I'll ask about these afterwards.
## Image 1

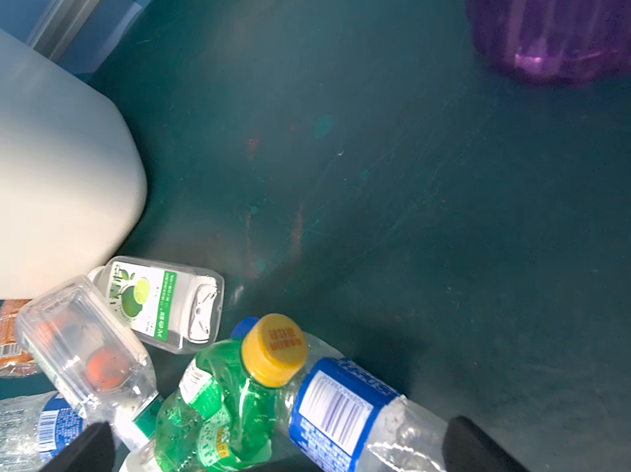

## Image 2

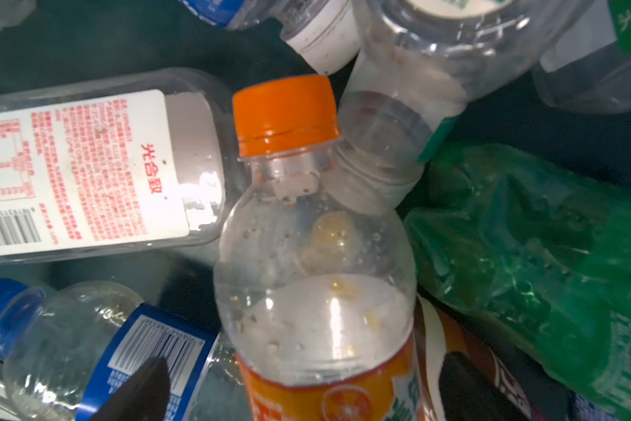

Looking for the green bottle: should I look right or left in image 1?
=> left
